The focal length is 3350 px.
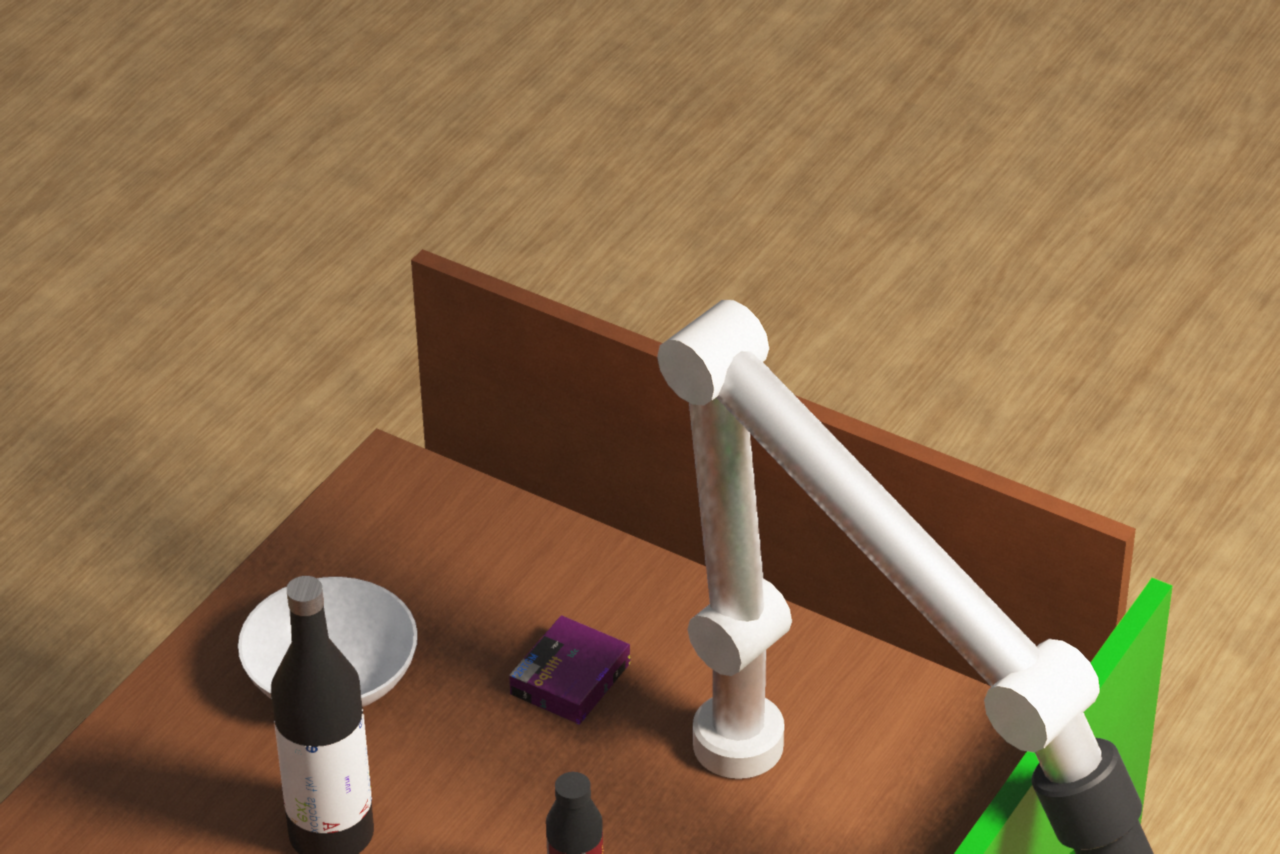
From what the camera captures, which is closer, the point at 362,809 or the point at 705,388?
the point at 705,388

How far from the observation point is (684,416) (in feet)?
10.627

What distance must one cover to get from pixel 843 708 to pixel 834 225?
1.615 metres

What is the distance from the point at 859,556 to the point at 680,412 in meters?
0.222

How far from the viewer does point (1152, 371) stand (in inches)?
171.45

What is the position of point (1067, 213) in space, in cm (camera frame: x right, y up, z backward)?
(58.8, 29.4, -460.2)

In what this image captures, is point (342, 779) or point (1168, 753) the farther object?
point (1168, 753)

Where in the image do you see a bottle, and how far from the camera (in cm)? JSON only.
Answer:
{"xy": [320, 734], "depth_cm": 282.6}

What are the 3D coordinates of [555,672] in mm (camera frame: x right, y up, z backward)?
(-77, -225, -3067)

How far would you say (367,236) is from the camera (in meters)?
4.583

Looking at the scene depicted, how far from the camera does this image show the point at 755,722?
298.3 centimetres

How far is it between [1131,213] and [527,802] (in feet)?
6.227

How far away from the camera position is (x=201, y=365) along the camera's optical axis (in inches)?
172.68

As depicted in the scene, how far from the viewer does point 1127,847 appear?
2.673 m

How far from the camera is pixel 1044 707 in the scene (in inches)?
102.29

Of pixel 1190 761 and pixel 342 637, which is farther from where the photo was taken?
pixel 1190 761

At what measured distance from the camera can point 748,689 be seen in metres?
2.949

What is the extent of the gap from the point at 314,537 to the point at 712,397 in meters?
0.658
